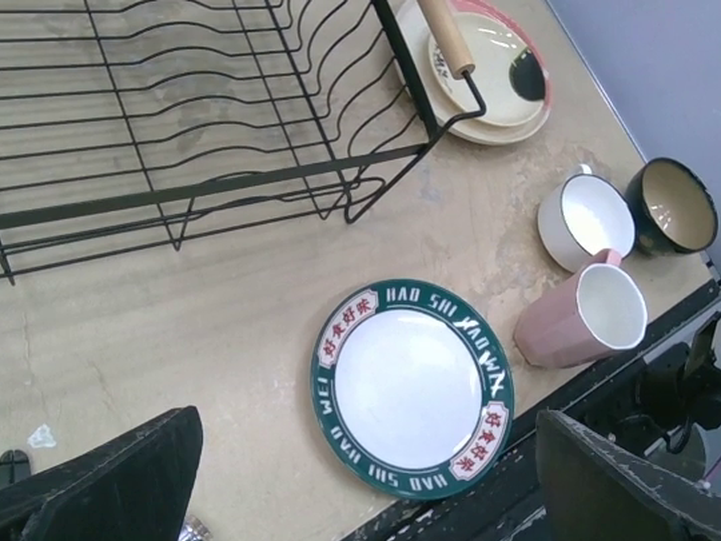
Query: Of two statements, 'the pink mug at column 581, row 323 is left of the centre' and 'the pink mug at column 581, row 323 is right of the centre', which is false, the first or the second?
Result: The first.
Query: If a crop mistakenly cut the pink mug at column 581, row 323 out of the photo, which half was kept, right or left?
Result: Left.
